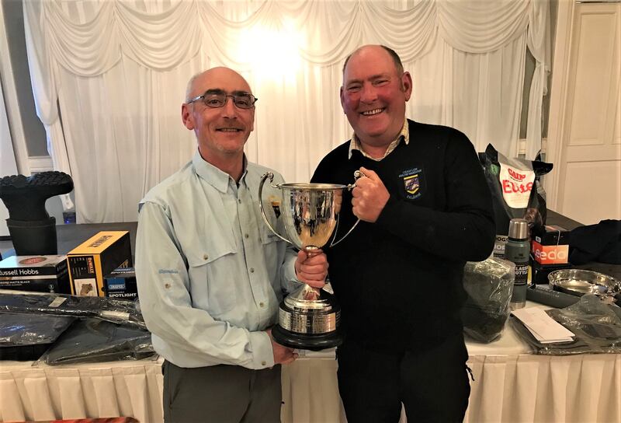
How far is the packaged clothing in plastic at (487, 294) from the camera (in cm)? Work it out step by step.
Endpoints: (491, 256), (480, 342)
True size ≈ 27.5 cm
Size in pixels = √((491 − 480)² + (342 − 256)²) = 87 px
Focal length ≈ 410 px
Distance = focal length × true size / size in pixels = 410 × 27.5 / 87 = 129.6 cm
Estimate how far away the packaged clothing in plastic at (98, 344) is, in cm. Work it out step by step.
Endpoints: (40, 359), (155, 351)
True size ≈ 36.1 cm
Size in pixels = √((155 − 40)² + (359 − 351)²) = 115 px
Distance = focal length × true size / size in pixels = 410 × 36.1 / 115 = 128.7 cm
